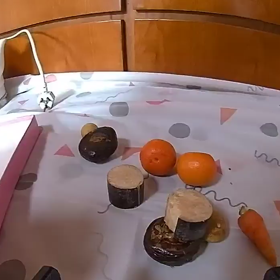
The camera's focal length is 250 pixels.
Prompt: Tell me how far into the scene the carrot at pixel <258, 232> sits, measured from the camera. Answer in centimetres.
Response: 17.9

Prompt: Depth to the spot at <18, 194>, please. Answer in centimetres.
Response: 24.1

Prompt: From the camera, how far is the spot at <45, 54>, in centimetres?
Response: 53.9

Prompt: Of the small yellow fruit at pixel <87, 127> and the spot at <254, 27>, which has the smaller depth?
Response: small yellow fruit at pixel <87, 127>

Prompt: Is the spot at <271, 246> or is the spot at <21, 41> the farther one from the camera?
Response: spot at <21, 41>

